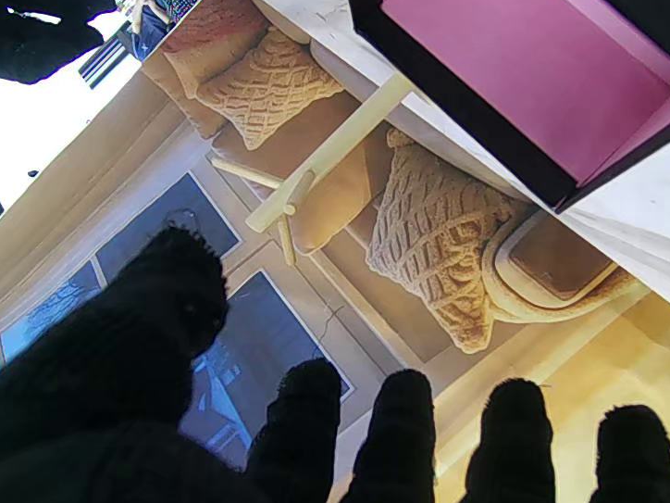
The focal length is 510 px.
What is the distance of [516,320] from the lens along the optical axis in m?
0.52

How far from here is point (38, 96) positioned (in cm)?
412.8

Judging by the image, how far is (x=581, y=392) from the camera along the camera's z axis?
46.0cm

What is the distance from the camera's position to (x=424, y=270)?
1.905 ft

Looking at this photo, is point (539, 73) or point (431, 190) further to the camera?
point (431, 190)

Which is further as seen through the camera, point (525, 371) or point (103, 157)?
point (103, 157)

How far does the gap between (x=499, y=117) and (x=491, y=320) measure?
1.123 feet

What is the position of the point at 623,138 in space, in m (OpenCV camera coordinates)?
(0.123, -0.048, 0.214)

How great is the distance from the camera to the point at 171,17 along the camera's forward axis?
146.81 inches

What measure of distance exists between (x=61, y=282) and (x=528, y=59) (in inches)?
32.71

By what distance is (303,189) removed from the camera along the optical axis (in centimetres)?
40.8

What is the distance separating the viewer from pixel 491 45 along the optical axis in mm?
227

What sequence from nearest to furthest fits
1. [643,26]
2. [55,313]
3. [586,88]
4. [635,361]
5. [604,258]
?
[643,26]
[586,88]
[635,361]
[604,258]
[55,313]

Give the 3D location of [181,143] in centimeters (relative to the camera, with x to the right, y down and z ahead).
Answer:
(-26.3, -18.5, 89.2)

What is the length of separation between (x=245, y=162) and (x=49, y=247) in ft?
1.32

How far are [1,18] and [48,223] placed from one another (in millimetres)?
745

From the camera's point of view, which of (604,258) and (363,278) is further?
(363,278)

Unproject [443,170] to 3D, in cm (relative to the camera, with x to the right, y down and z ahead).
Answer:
(13.7, -9.9, 63.5)

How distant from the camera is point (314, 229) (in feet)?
2.20

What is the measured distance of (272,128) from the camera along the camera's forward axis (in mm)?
813

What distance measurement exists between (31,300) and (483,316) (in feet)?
2.45

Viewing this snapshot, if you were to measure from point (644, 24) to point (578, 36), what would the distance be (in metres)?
0.14

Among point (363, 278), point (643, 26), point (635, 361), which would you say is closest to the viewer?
point (643, 26)
